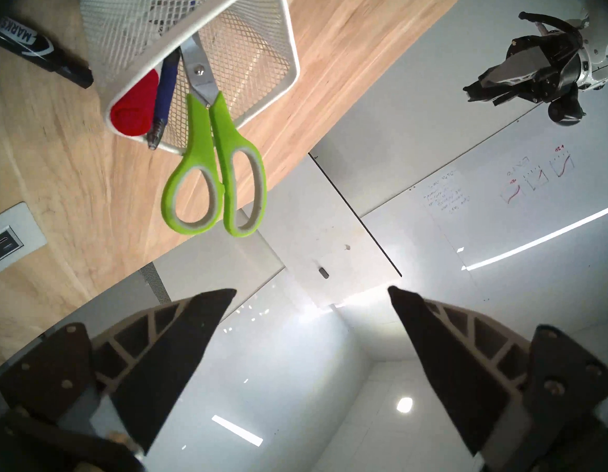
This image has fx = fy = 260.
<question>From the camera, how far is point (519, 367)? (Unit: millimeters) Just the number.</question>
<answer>55</answer>
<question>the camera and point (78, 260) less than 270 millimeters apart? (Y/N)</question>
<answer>N</answer>
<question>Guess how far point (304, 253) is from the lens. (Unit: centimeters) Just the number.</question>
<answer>272.2</answer>
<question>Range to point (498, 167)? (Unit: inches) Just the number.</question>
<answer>62.0</answer>
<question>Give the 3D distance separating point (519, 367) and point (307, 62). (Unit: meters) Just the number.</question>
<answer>0.432</answer>
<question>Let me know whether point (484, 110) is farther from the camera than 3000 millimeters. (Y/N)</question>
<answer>N</answer>
